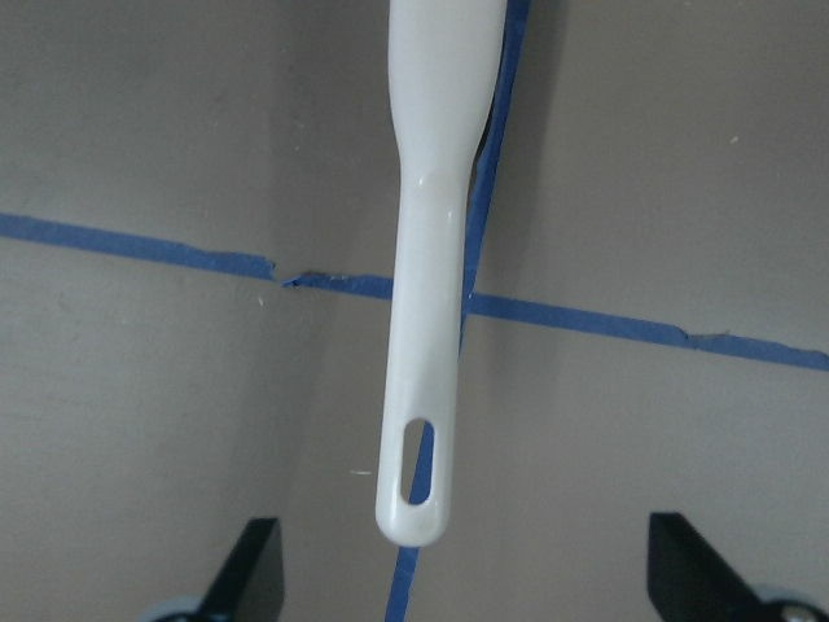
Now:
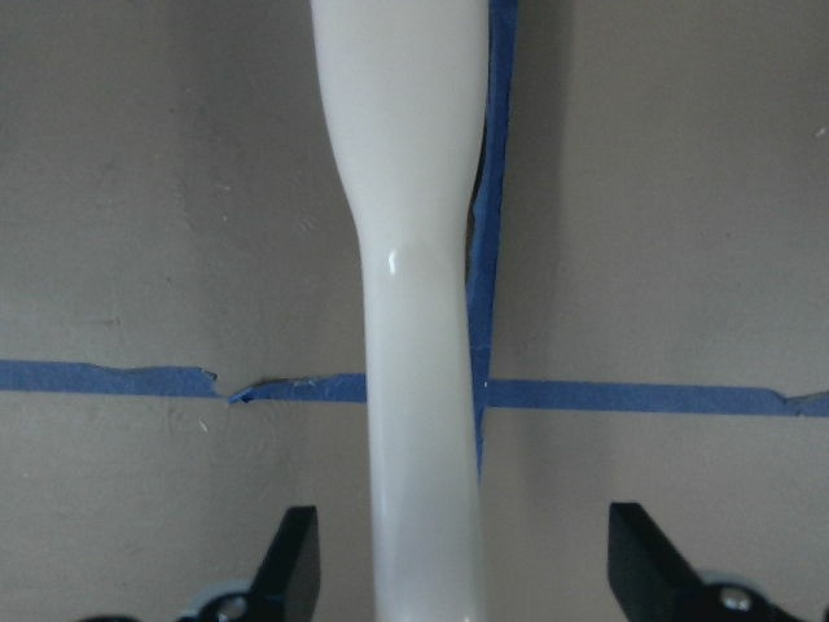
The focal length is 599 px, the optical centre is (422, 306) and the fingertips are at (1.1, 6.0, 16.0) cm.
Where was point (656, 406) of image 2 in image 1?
[591, 328]
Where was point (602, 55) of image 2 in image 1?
[583, 63]
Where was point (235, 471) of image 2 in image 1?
[279, 337]
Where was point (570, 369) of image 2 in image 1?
[532, 293]
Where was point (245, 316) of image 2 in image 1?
[302, 223]
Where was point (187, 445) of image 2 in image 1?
[246, 314]
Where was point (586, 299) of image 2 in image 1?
[550, 242]
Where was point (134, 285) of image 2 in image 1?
[224, 188]
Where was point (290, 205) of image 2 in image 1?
[345, 144]
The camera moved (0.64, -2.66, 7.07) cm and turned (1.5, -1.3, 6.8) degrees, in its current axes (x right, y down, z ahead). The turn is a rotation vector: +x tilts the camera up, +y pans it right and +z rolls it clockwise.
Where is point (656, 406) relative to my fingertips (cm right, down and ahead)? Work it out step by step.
Same point in image 1: (591, 328)
Lens distortion: small
With the camera's turn undone = (591, 328) rotated by (-1.5, 1.3, -6.8) degrees = (608, 323)
Shift in y = 323 - 406 = -83 px
Pixels from centre = 323 - 306 = 17 px
Depth = (focal length * move down - pixels from centre * move ahead) / shift = (599 * (-2.66) - 17 * 7.07) / (-83) = (-1593.34 - 120.19) / (-83) = -1713.53 / (-83) = 20.6 cm
Right of the camera = (x - centre x) * depth / focal length = (656 - 422) * 20.6 / 599 = 8.0 cm
Down from the camera = (y - centre y) * depth / focal length = (406 - 306) * 20.6 / 599 = 3.4 cm
Offset = (right, down, depth) - fingertips = (8.0, 3.4, 20.6) - (1.1, 6.0, 16.0) = (6.9, -2.6, 4.6) cm
Would closing now pinch that exact spot? no
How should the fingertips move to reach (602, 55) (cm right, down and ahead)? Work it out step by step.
Same point in image 1: (583, 63)
Lens distortion: small
With the camera's turn undone = (583, 63) rotated by (-1.5, 1.3, -6.8) degrees = (567, 62)
Shift in x = 567 - 602 = -35 px
Pixels from centre = 567 - 422 = 145 px
Depth = (focal length * move right - pixels from centre * move ahead) / shift = (599 * 0.64 - 145 * 7.07) / (-35) = (383.36 - 1025.15) / (-35) = -641.79 / (-35) = 18.3 cm
Right of the camera = (x - centre x) * depth / focal length = (602 - 422) * 18.3 / 599 = 5.5 cm
Down from the camera = (y - centre y) * depth / focal length = (55 - 306) * 18.3 / 599 = -7.7 cm
Offset = (right, down, depth) - fingertips = (5.5, -7.7, 18.3) - (1.1, 6.0, 16.0) = (4.4, -13.7, 2.3) cm
Would closing now pinch that exact spot? no
